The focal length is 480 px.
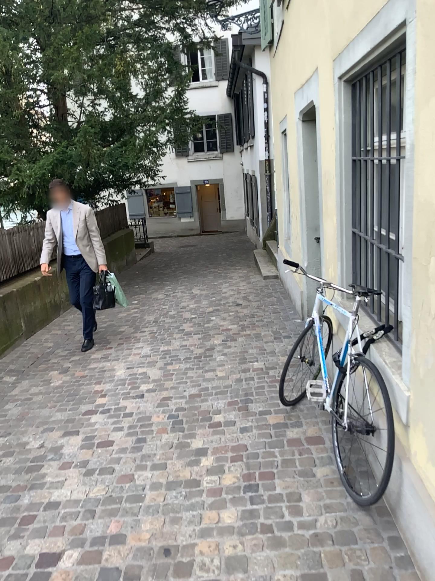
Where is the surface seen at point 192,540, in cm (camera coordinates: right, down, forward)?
(-11, 115, 215)

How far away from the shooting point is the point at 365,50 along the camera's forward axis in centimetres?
220

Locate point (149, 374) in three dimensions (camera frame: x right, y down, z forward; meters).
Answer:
(-0.60, 0.81, 4.30)

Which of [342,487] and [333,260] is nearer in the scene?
[342,487]

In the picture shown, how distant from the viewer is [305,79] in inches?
157

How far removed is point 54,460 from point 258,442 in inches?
50.4

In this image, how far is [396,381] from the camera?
207 centimetres

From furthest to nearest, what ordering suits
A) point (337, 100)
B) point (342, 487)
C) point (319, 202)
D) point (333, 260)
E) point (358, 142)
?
point (319, 202)
point (333, 260)
point (337, 100)
point (358, 142)
point (342, 487)

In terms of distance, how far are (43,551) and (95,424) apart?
1.25 meters

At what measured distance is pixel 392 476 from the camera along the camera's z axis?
7.43ft

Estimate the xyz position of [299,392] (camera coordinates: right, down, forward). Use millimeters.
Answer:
(598, 785, 3482)

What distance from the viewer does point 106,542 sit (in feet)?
7.25

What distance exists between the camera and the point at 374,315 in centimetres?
265

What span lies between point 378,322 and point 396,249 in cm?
47

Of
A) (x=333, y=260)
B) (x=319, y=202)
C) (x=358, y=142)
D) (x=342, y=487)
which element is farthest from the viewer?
(x=319, y=202)

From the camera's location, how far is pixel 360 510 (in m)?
2.21

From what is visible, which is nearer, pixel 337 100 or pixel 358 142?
pixel 358 142

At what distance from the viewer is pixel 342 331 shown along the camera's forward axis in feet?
10.9

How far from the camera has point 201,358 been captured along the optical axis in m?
4.54

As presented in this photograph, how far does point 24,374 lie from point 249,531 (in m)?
3.20

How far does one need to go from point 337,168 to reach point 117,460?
2.29m

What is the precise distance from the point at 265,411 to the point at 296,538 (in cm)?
124

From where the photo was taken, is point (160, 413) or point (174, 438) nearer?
point (174, 438)
